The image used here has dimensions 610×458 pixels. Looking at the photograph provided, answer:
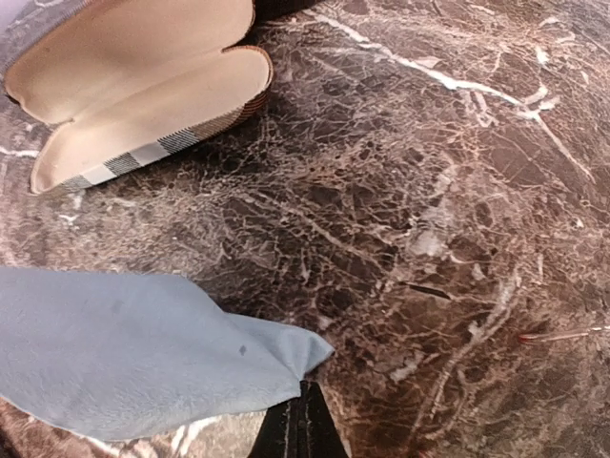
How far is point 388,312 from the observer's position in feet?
0.397

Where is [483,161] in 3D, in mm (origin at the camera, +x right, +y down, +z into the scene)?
(83, -30, 127)

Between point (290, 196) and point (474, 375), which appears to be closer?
point (474, 375)

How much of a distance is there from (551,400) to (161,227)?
196 mm

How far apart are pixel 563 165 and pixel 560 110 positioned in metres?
0.034

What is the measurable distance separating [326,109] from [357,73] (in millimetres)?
27

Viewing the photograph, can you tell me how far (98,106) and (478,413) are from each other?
0.839 feet

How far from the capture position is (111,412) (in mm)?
103

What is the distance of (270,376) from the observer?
4.06 inches

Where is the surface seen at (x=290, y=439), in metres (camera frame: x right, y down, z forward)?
(-0.001, 0.051, 0.068)

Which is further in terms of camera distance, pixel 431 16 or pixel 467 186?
pixel 431 16

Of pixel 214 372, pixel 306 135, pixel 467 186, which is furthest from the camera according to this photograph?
pixel 306 135

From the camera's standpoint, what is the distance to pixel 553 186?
117 millimetres

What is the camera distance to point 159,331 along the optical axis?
10.9 cm

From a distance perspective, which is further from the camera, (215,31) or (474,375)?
(215,31)

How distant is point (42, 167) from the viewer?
162 mm

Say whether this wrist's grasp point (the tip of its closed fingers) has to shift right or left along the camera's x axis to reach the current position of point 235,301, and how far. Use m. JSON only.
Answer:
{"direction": "left", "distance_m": 0.026}

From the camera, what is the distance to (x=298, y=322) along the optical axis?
127 millimetres

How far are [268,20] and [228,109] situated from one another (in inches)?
3.64

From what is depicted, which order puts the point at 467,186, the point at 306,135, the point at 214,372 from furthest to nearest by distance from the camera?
the point at 306,135
the point at 467,186
the point at 214,372

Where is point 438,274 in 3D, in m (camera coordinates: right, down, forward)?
(0.057, 0.018, 0.120)

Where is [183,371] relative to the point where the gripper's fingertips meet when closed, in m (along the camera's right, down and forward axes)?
(-0.040, -0.001, 0.011)

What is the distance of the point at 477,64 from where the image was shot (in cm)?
13.9

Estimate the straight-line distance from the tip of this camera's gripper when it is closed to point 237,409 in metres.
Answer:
0.027

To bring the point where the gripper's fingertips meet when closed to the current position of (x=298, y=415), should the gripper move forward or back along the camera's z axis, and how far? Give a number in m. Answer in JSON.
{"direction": "back", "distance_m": 0.018}

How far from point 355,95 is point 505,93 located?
0.079 m

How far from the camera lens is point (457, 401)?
0.348 feet
